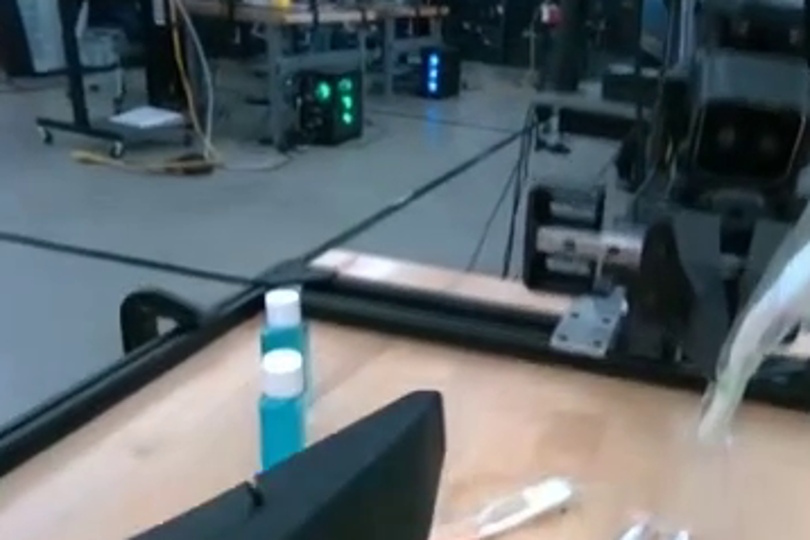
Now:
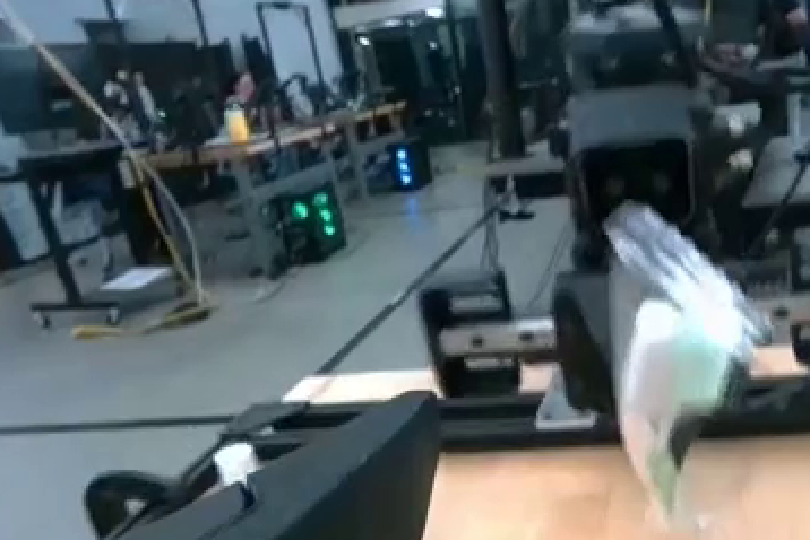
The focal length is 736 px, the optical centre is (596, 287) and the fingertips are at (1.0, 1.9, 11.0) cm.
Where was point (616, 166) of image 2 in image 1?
[734, 120]
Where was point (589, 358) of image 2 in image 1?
[667, 282]
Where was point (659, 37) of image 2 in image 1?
[796, 15]
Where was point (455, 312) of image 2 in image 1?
[554, 214]
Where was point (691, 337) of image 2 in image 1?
out of view
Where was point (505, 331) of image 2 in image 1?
[596, 241]
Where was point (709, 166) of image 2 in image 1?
out of view
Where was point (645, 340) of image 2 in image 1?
out of view
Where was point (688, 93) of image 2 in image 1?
out of view
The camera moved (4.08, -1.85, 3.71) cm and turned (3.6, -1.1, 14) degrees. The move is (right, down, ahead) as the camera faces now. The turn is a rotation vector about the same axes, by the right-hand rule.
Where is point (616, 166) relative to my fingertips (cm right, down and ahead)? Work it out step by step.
Match in image 1: (734, 120)
Lens distortion: small
With the camera's turn undone = (734, 120) rotated by (-3.6, 1.1, -14) degrees = (708, 137)
Disparity in x = 708 - 616 = 92 px
Pixels from centre = 708 - 596 = 112 px
Depth = (focal length * move right - pixels from centre * move ahead) / disparity = (736 * 4.08 - 112 * 3.71) / 92 = (3002.88 - 415.52) / 92 = 2587.36 / 92 = 28.1 cm
Right of the camera = (x - centre x) * depth / focal length = (616 - 596) * 28.1 / 736 = 0.8 cm
Down from the camera = (y - centre y) * depth / focal length = (166 - 287) * 28.1 / 736 = -4.6 cm
From the fingertips = (right, down, depth) - fingertips = (0.8, -4.6, 28.1) - (1.0, 1.9, 11.0) = (-0.2, -6.5, 17.1) cm
Between the fingers? no
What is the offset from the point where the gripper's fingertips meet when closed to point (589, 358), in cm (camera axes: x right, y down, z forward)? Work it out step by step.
Match in image 1: (667, 282)
Lens distortion: small
With the camera's turn undone = (667, 282) rotated by (-3.6, 1.1, -14) degrees = (684, 309)
Disparity in x = 684 - 589 = 95 px
Pixels from centre = 684 - 596 = 88 px
Depth = (focal length * move right - pixels from centre * move ahead) / disparity = (736 * 4.08 - 88 * 3.71) / 95 = (3002.88 - 326.48) / 95 = 2676.4 / 95 = 28.2 cm
Right of the camera = (x - centre x) * depth / focal length = (589 - 596) * 28.2 / 736 = -0.3 cm
Down from the camera = (y - centre y) * depth / focal length = (358 - 287) * 28.2 / 736 = 2.7 cm
From the fingertips = (right, down, depth) - fingertips = (-0.3, 2.7, 28.2) - (1.0, 1.9, 11.0) = (-1.3, 0.8, 17.2) cm
Between the fingers? no
